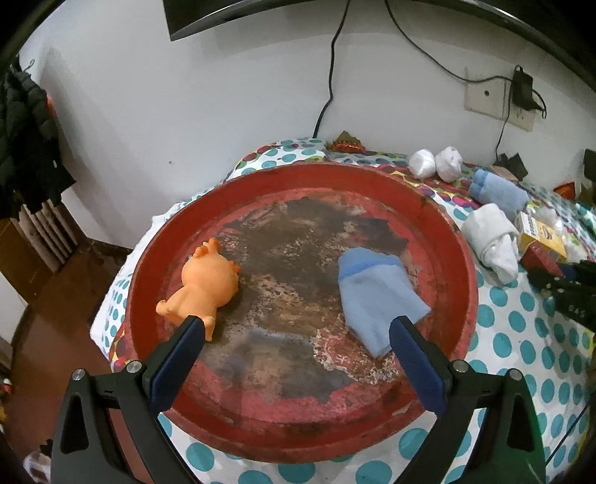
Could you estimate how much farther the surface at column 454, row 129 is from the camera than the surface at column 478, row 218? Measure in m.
0.121
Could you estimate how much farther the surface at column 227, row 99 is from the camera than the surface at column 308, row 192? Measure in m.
0.083
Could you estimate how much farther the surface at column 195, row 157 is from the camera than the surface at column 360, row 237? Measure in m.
0.299
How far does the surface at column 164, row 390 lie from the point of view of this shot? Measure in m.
0.062
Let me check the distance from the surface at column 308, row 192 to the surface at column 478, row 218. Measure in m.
0.222
